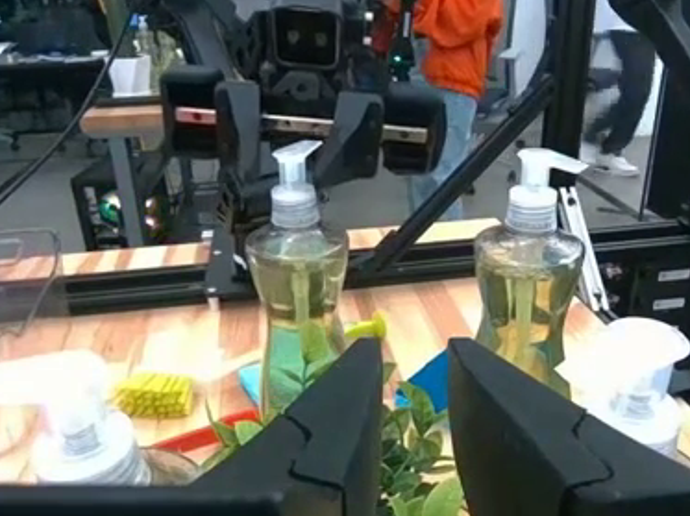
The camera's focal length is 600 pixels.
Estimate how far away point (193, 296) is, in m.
0.696
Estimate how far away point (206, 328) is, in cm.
64.7
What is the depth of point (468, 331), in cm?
62.2
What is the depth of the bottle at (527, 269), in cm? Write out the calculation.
Physical span ≈ 6.0 cm
Edge pixels: (476, 264), (579, 275)
Span in pixels = √((579 - 476)² + (275 - 264)²) = 104 px
Depth = focal length · physical span / span in pixels = 600 · 6.0 / 104 = 34.6 cm
